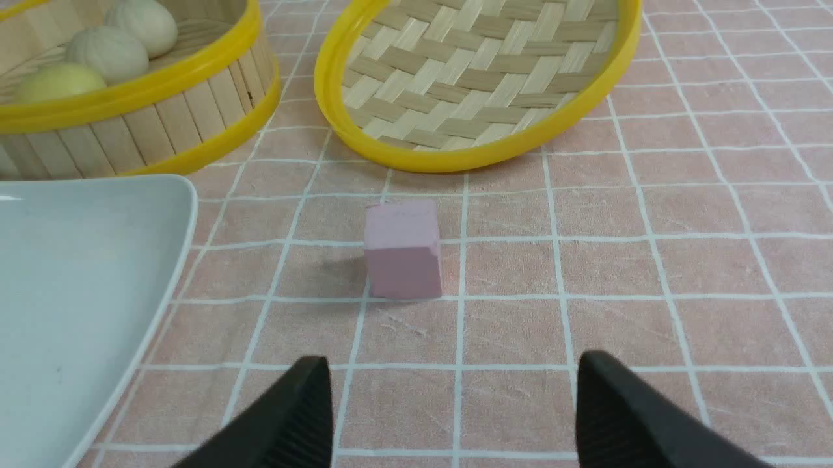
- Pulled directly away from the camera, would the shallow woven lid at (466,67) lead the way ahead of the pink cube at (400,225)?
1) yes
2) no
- 1
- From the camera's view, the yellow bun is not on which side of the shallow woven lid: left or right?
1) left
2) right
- 2
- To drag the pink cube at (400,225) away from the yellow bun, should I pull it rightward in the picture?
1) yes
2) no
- 1
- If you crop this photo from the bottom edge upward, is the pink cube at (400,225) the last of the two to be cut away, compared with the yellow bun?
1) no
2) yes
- 1
